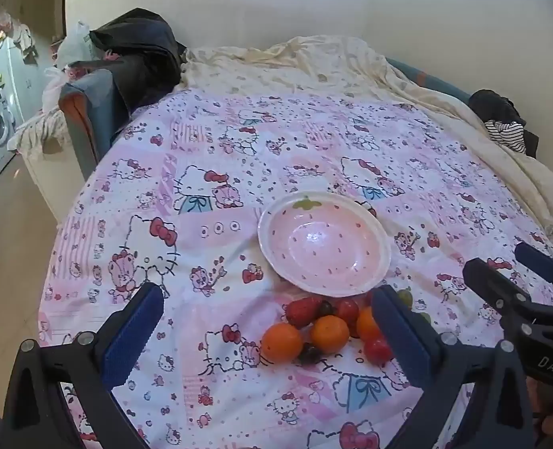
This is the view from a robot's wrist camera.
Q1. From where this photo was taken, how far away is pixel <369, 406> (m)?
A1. 0.182 metres

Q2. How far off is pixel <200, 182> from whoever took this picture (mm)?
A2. 410 millimetres

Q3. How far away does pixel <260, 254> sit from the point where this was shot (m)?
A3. 0.325 metres

